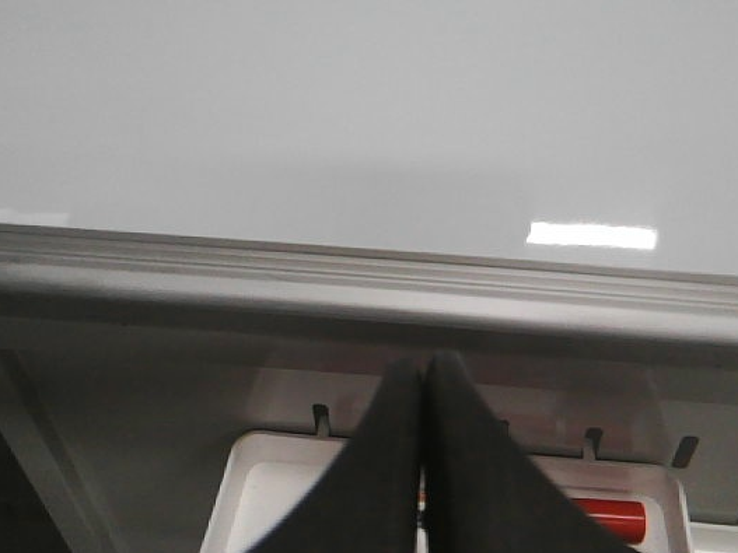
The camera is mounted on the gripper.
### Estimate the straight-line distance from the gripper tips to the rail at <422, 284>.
Approx. 8.3 cm

